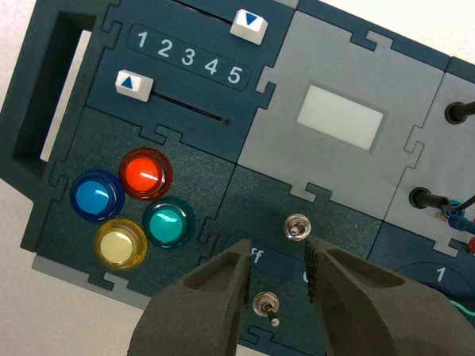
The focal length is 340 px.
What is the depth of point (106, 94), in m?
0.206
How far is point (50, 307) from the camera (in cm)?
28.5
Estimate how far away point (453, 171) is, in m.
0.213
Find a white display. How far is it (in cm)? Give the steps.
Location: (341, 117)
Edges: (303, 103), (375, 132)
Apparent size = sqrt((375 - 303)^2 + (132 - 103)^2) = 78 px
Actual size ≈ 4.9 cm
Depth = focal length * actual size / apparent size = 340 * 4.9 / 78 = 21.4 cm
